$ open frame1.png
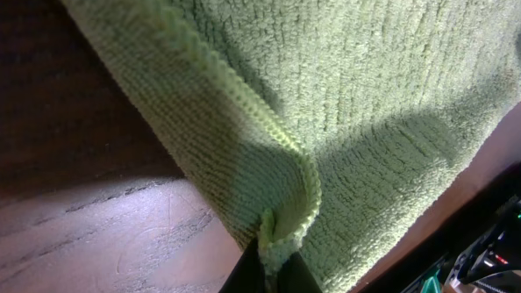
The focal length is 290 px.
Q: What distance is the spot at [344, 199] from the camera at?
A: Roughly 5.9 in.
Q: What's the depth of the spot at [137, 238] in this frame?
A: Depth: 4.0 in.
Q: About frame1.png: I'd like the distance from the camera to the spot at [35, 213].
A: It's roughly 3.2 in from the lens.
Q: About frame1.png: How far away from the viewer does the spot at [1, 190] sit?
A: It's roughly 2.9 in from the lens.
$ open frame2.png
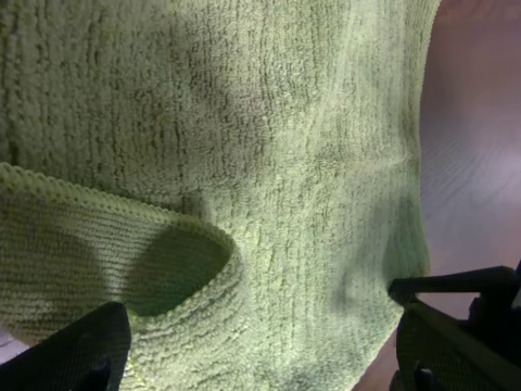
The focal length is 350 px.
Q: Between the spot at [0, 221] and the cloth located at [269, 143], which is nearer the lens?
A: The spot at [0, 221] is nearer the lens.
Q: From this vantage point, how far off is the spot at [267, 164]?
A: The depth is 6.3 in.
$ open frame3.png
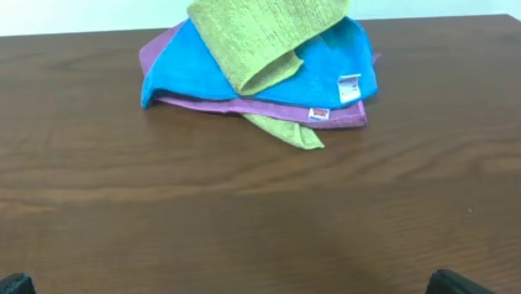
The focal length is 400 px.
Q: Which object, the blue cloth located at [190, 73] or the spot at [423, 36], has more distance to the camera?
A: My answer is the spot at [423, 36].
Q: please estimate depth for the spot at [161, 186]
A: Looks like 12.9 in.
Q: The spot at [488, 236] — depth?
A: 12.2 in from the camera.
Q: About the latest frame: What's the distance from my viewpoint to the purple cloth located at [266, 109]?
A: The purple cloth located at [266, 109] sits about 15.4 in away.
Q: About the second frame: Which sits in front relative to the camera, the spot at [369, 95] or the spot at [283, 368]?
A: The spot at [283, 368], I think.
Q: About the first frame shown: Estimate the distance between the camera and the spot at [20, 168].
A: It's about 2.9 in away.
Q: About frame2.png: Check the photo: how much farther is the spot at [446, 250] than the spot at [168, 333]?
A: That's about 10.2 in.
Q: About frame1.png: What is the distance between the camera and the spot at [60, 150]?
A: The camera is 3.0 in from the spot at [60, 150].
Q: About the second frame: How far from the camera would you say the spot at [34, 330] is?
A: It's about 3.7 in away.
